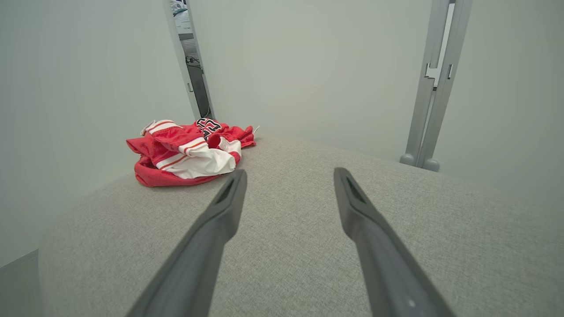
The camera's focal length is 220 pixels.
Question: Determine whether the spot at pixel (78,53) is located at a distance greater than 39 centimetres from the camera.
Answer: Yes

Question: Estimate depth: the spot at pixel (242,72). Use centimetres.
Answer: 96.9 centimetres

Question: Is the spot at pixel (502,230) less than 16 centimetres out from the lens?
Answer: No

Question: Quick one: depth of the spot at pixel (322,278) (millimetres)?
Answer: 207 millimetres

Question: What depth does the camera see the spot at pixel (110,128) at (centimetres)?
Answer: 76.2 centimetres

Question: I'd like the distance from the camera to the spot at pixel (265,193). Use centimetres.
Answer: 33.3 centimetres

